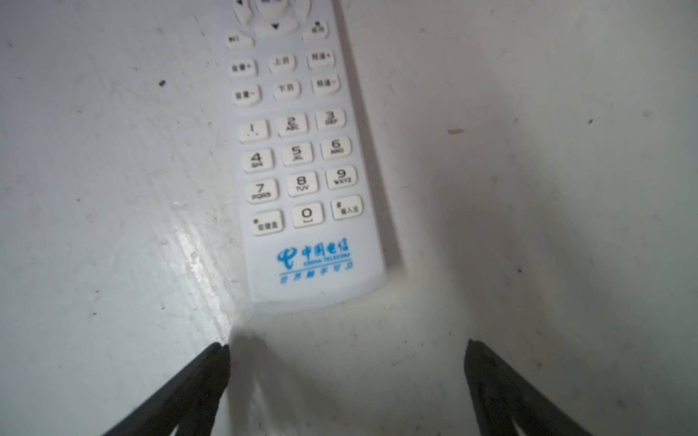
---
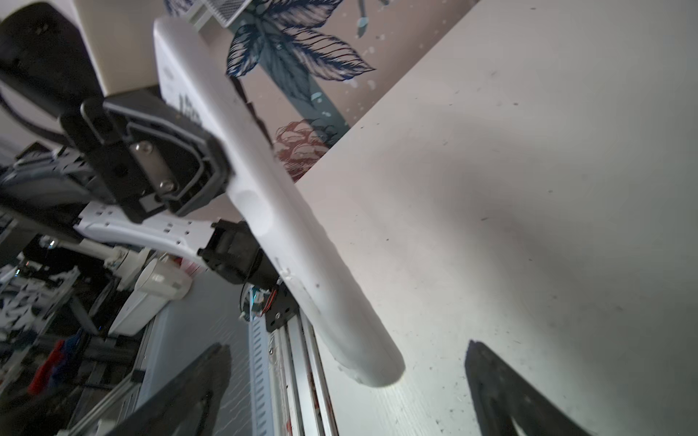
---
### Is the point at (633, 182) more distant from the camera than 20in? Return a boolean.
False

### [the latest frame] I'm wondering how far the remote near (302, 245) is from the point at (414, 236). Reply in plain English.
Roughly 10.9in.

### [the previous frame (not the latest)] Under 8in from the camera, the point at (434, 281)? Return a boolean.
True

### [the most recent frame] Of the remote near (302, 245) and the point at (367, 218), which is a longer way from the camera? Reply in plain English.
Farther: the point at (367, 218)

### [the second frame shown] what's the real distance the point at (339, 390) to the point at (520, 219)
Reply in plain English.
~11.5in

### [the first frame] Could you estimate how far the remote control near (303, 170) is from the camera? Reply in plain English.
It's roughly 3.6in from the lens.

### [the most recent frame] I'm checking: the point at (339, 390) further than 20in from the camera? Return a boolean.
False

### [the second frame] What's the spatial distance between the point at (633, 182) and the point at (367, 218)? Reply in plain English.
~12.4in

